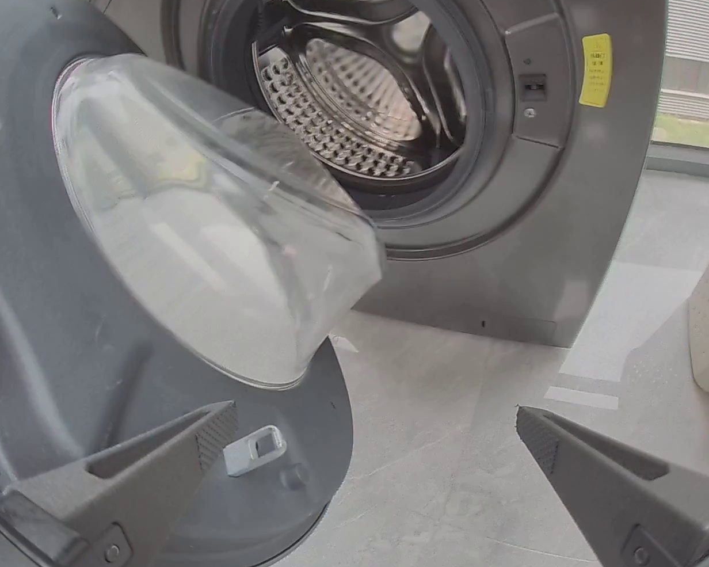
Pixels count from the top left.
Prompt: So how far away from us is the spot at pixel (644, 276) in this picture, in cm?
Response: 46cm.

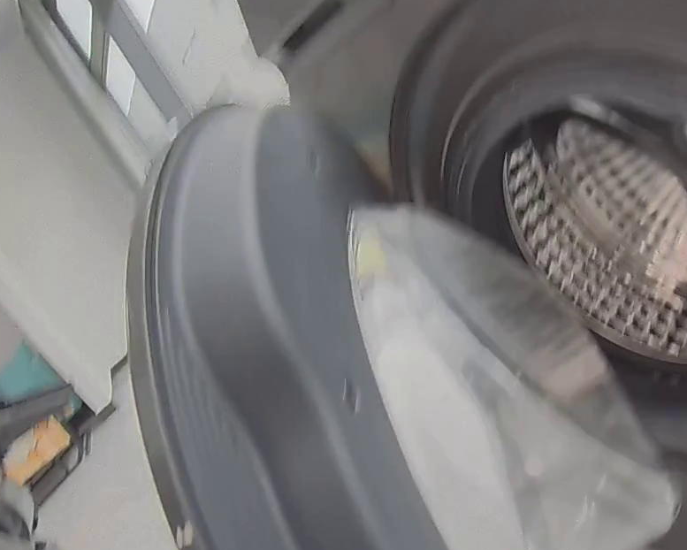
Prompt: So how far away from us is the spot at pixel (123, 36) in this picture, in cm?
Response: 241cm.

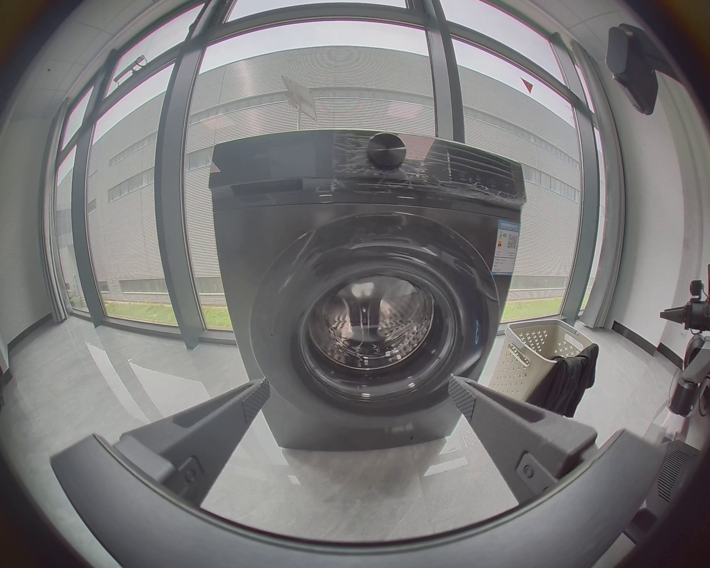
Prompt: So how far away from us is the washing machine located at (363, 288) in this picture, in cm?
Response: 36cm.

